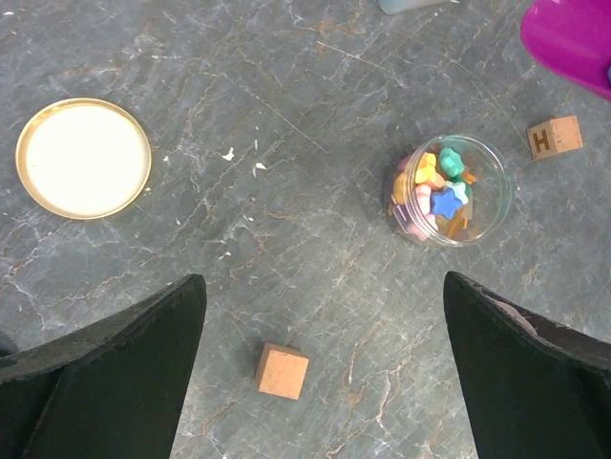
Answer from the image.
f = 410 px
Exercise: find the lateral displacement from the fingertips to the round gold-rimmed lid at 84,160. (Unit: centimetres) 17 left
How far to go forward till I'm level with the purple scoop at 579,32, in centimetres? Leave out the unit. 16
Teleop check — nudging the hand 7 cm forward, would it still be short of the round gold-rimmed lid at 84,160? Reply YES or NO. YES
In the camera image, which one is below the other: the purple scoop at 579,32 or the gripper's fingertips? the gripper's fingertips
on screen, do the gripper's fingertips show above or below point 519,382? above
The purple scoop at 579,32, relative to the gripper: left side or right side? right
